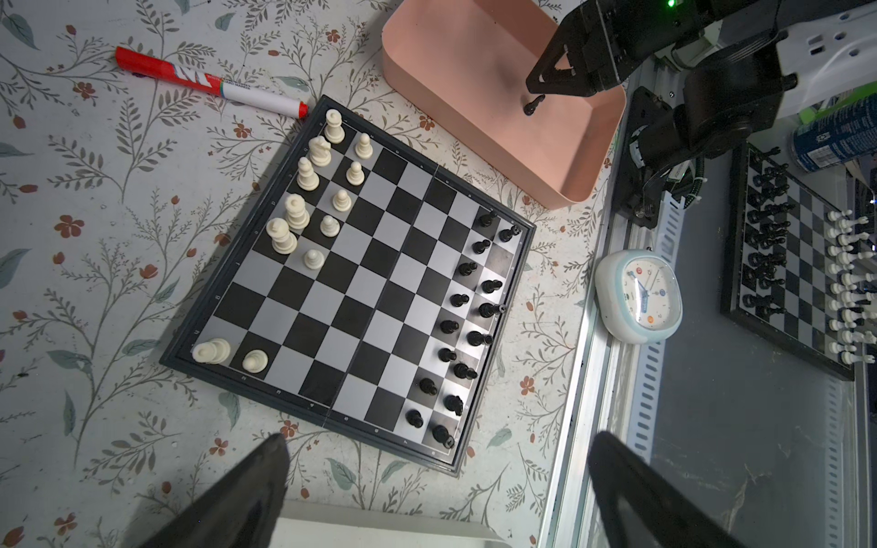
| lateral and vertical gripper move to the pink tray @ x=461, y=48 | right by 33 millimeters and up by 148 millimeters |
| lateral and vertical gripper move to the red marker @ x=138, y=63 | left by 244 millimeters and up by 119 millimeters |
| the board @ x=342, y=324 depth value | 264 millimeters |
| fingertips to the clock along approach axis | 255 millimeters |
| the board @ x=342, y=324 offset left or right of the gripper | left by 79 millimeters |
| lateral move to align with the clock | right by 233 millimeters |
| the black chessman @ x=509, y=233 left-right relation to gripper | right |
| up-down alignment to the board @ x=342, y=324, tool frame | down by 67 millimeters |
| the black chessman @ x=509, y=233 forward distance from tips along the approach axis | 237 millimeters |
